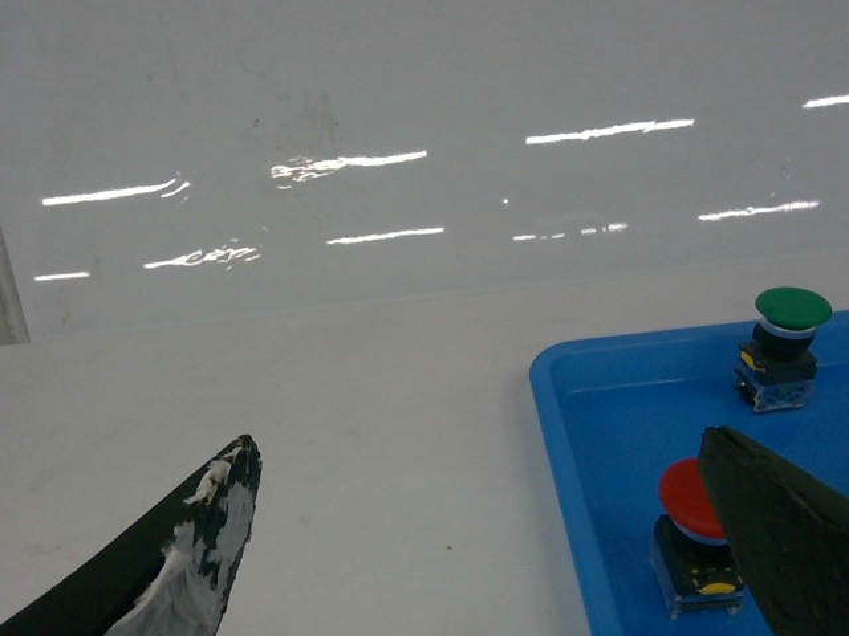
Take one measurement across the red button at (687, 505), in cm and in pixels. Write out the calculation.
True size ≈ 3.0 cm
Opposite edges: (673, 464), (698, 534)
Size in pixels = sqrt((698 - 673)^2 + (534 - 464)^2) = 74 px
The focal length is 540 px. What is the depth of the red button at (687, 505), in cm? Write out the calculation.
Distance = focal length * true size / size in pixels = 540 * 3.0 / 74 = 21.9 cm
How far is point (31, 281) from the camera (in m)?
0.548
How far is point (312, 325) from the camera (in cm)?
51.2
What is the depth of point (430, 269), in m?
0.531
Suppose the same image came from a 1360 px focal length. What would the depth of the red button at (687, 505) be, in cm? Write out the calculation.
Distance = focal length * true size / size in pixels = 1360 * 3.0 / 74 = 55.1 cm
